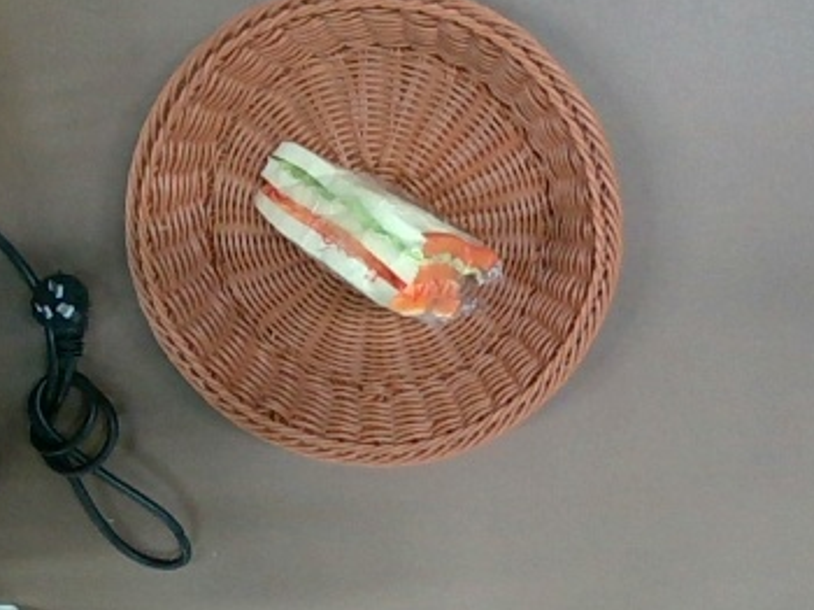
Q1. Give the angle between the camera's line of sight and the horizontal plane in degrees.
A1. 73 degrees

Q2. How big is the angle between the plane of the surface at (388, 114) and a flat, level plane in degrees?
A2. 4 degrees

